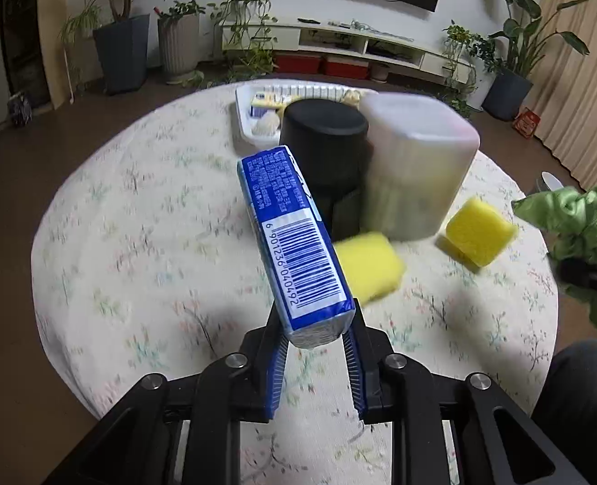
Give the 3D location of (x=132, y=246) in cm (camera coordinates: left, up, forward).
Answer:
(15.8, -0.4, 23.5)

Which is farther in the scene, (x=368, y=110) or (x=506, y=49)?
(x=506, y=49)

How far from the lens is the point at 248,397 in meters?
0.07

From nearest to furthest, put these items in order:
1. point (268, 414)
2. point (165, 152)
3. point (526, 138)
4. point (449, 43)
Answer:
point (268, 414) < point (165, 152) < point (449, 43) < point (526, 138)

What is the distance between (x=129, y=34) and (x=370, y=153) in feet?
6.11

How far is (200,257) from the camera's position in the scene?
239mm

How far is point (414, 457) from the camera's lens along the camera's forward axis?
4.3cm

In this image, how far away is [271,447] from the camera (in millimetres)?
150

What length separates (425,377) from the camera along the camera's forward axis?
2.67 inches

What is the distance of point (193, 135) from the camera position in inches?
14.08

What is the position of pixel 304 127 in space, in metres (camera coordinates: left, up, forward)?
(-0.004, 0.080, 0.186)

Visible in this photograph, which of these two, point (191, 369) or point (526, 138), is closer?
point (191, 369)

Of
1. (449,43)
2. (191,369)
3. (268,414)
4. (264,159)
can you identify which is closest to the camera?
(268,414)

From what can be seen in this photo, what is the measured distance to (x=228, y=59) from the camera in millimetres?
1512

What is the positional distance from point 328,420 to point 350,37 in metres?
2.29

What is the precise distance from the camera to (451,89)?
1.93m

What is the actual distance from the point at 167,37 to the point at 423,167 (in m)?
1.83

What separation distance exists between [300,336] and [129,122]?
5.348 feet

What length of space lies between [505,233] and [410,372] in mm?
227

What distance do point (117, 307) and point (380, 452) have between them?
0.761 feet

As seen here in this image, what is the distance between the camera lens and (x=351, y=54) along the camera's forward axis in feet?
5.46

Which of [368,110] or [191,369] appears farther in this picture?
[368,110]

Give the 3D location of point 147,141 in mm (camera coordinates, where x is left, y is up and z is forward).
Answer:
(217, 143, 342)
